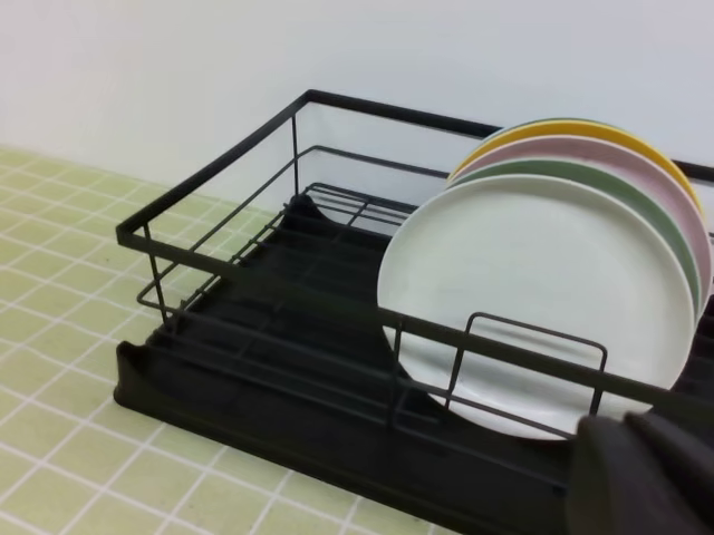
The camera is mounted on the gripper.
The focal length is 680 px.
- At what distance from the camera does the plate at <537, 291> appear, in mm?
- I'd estimate 430 millimeters.
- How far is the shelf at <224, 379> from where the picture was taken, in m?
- Somewhere near 0.484 meters.
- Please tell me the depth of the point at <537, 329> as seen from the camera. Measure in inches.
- Estimated at 17.0 inches.
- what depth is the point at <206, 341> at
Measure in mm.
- Its depth is about 514 millimeters.
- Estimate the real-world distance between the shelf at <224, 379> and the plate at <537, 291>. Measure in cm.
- 22.3 centimeters
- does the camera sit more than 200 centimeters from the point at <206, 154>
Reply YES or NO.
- NO
